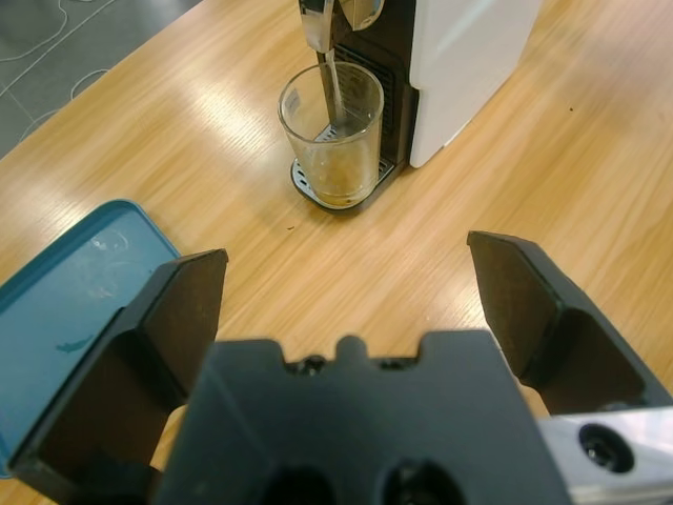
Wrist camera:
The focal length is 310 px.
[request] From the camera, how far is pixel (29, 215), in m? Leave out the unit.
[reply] 0.340
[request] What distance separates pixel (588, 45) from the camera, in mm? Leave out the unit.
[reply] 350
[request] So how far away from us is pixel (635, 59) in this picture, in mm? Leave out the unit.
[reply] 338
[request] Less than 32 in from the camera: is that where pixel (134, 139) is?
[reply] yes
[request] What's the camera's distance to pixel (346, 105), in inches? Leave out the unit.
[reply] 10.3
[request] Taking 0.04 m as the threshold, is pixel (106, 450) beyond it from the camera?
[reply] yes
